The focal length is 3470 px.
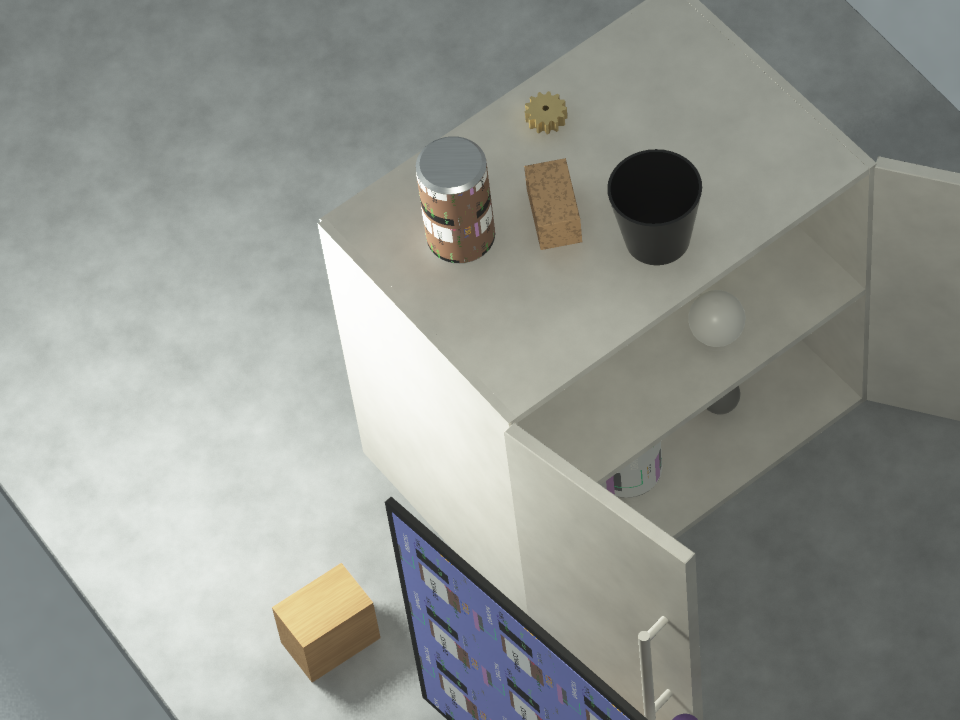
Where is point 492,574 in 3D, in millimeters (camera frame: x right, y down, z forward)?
(13, 219, 3552)

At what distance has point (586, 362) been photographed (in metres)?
3.234

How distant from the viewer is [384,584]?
3.608 metres

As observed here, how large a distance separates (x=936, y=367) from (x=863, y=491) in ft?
0.500

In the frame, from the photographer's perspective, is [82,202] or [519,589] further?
[82,202]

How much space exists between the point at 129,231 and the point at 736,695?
0.890 m

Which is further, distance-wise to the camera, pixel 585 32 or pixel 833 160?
pixel 585 32

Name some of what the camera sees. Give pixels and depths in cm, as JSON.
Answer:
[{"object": "gear", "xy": [546, 112], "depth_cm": 337.6}, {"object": "can", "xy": [455, 199], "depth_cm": 321.2}]

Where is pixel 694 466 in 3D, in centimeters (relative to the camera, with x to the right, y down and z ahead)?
(22.5, 11.2, 364.5)

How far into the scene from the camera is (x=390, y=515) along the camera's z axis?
3071 mm

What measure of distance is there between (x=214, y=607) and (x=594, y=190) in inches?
24.82

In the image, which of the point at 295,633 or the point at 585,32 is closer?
the point at 295,633

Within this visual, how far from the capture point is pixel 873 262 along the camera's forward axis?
3.464 metres

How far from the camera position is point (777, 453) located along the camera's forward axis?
364.6cm

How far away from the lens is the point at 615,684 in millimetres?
3453

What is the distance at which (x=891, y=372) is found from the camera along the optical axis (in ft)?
11.883

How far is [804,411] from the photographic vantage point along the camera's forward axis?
3672mm

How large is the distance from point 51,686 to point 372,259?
3.786 ft
